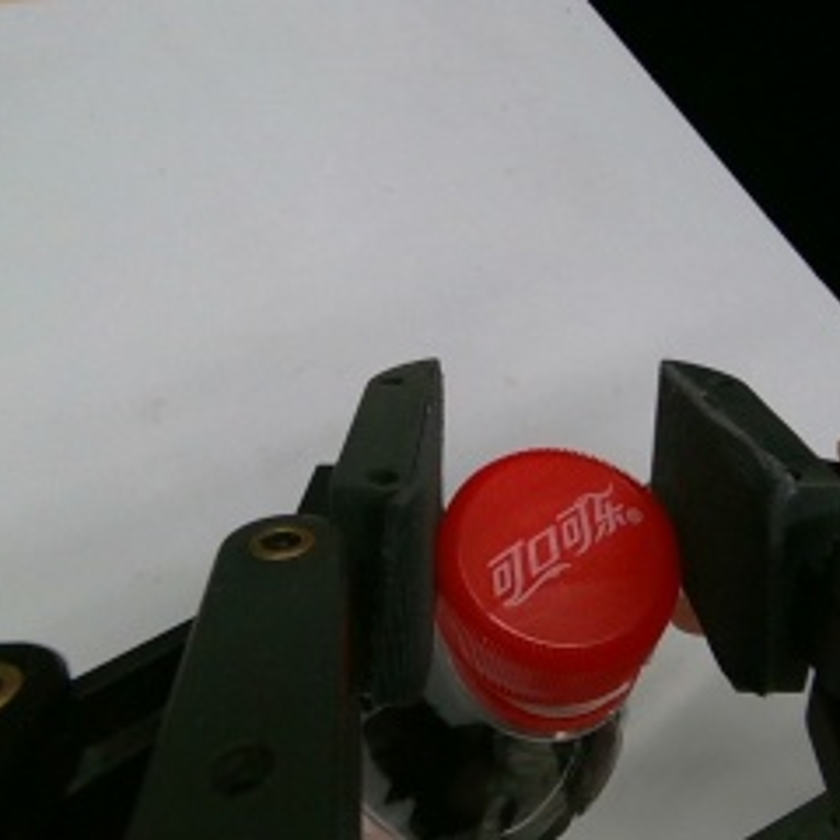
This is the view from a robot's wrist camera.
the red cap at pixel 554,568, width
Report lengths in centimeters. 2.9 centimeters
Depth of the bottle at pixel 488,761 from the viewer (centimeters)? 13.6 centimeters
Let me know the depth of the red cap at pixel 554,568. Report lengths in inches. 3.6 inches
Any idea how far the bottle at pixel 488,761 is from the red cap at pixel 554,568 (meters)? 0.063 meters
